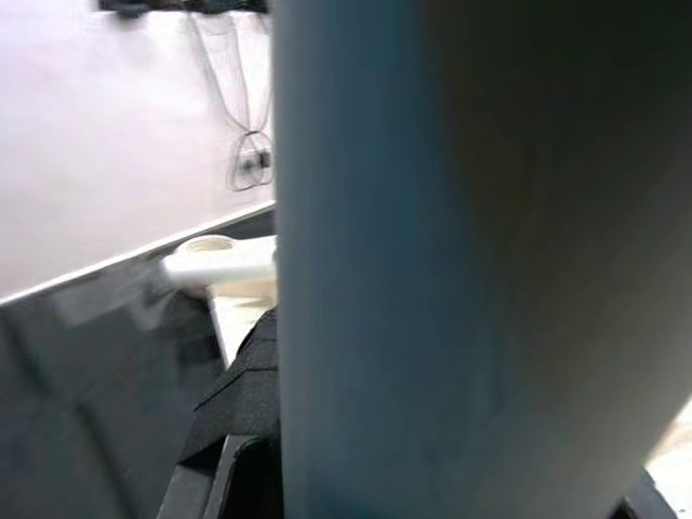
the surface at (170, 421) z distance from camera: 28.1 cm.
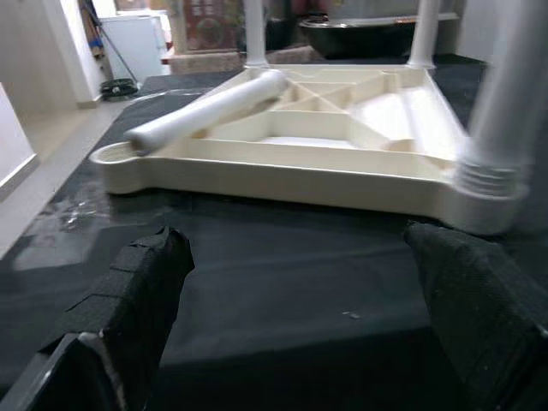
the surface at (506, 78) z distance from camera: 20.4 cm.
